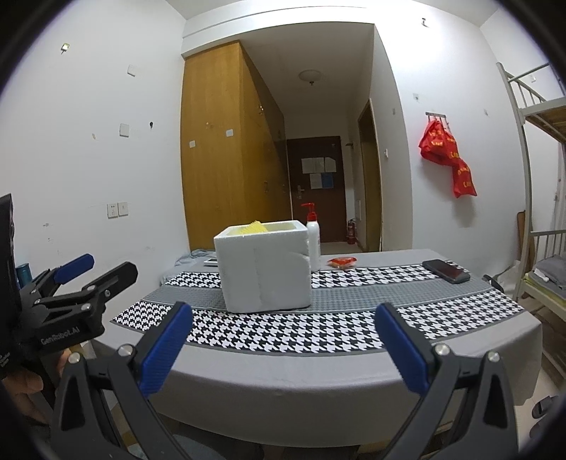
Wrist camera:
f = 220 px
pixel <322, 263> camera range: 70.0 cm
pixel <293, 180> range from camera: 406.7 cm
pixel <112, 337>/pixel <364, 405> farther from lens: pixel <112, 337>
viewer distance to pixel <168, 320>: 8.9 cm
